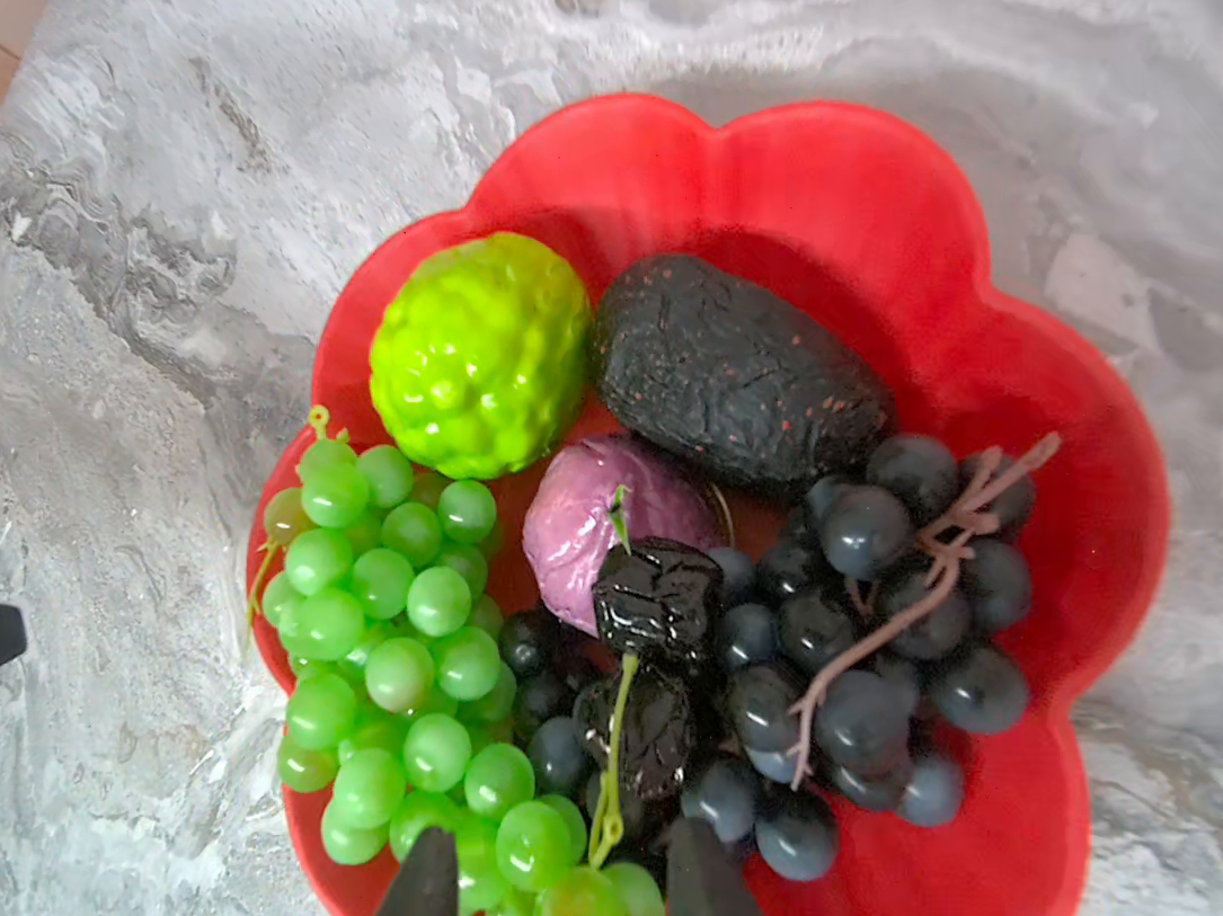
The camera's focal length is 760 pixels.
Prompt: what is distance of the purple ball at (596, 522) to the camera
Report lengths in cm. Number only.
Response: 20.1

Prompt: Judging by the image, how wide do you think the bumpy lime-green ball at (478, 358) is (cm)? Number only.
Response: 6.2

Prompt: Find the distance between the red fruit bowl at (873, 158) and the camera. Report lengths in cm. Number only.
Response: 20.0

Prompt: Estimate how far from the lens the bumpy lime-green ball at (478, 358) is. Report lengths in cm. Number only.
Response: 20.8

